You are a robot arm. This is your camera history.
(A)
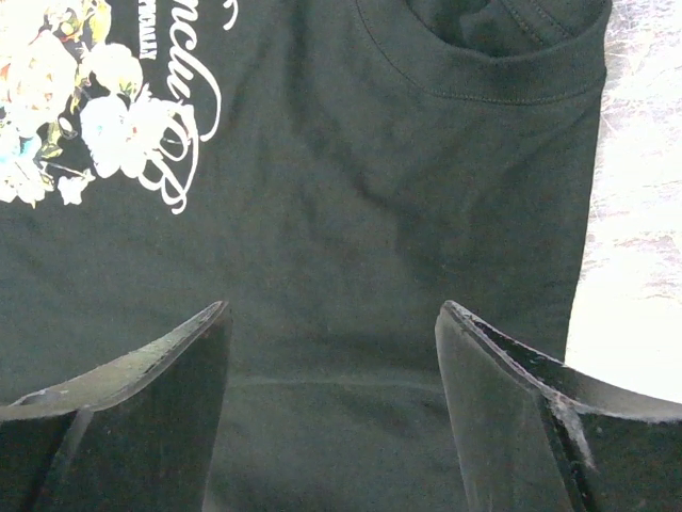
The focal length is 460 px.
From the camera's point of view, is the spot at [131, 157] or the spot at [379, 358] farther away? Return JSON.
{"estimate": "spot at [131, 157]"}

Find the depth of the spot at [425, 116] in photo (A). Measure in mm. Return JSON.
{"estimate_mm": 232}

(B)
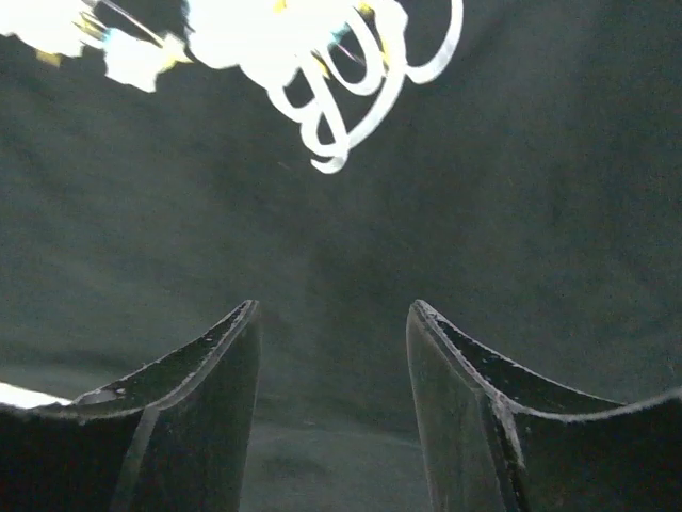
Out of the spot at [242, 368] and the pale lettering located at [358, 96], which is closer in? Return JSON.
{"estimate": "spot at [242, 368]"}

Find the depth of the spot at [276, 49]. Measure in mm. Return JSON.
{"estimate_mm": 170}

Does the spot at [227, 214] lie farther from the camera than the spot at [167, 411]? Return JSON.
{"estimate": true}

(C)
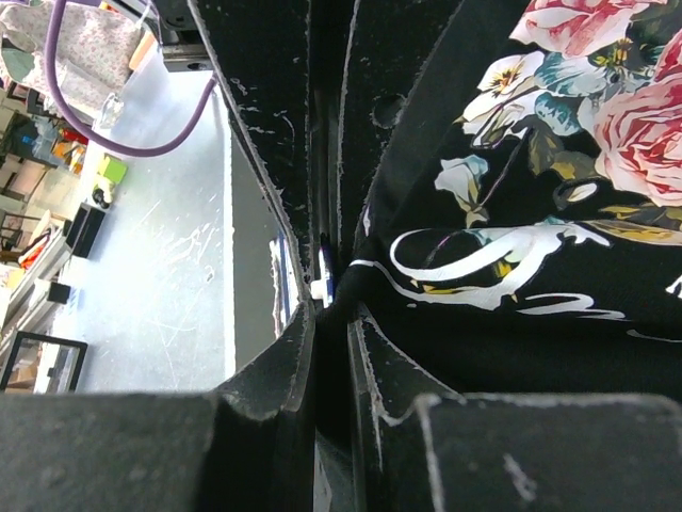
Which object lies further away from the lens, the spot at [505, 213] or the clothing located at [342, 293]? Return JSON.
{"estimate": "spot at [505, 213]"}

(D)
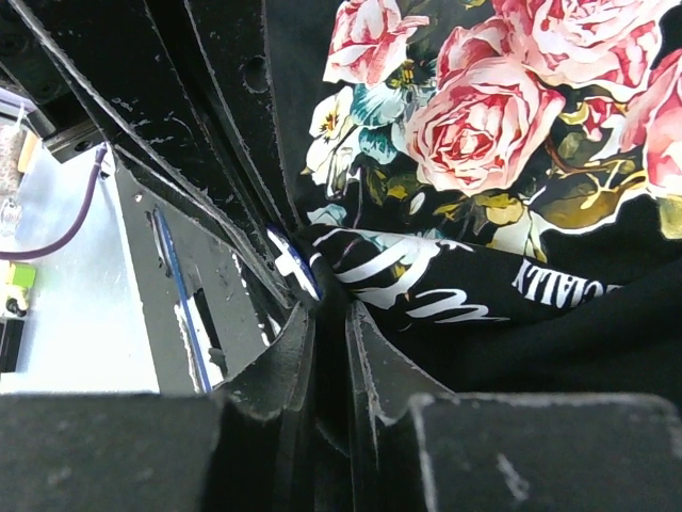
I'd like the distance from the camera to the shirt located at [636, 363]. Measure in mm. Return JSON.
{"estimate_mm": 128}

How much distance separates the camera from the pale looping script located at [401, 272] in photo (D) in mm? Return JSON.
{"estimate_mm": 141}

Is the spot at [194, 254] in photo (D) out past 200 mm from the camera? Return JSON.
{"estimate": true}

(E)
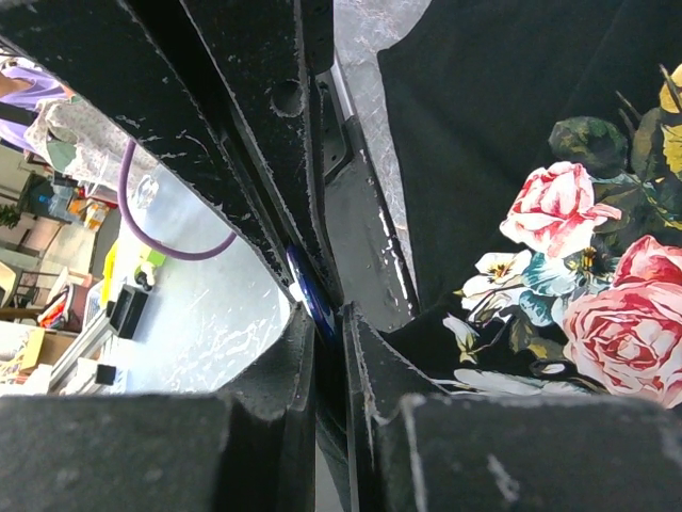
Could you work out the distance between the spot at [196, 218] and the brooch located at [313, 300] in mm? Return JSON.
{"estimate_mm": 535}

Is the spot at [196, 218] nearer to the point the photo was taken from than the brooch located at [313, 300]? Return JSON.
{"estimate": false}

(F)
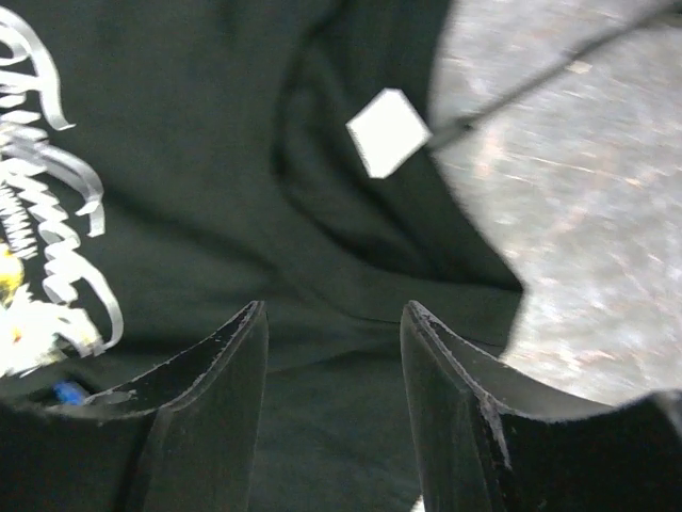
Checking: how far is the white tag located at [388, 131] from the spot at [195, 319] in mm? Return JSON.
{"estimate_mm": 134}

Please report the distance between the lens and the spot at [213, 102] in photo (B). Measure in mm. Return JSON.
{"estimate_mm": 175}

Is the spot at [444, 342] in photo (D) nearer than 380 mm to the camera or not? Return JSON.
{"estimate": true}

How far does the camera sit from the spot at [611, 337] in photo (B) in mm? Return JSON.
{"estimate_mm": 182}

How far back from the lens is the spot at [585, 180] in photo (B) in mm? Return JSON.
{"estimate_mm": 171}

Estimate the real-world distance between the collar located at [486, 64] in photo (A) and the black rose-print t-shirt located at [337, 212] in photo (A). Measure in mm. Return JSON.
{"estimate_mm": 102}

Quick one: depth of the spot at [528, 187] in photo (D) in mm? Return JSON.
{"estimate_mm": 163}

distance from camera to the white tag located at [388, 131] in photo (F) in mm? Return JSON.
{"estimate_mm": 211}

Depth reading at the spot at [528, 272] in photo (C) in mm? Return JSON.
{"estimate_mm": 121}

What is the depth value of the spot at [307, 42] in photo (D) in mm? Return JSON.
{"estimate_mm": 264}

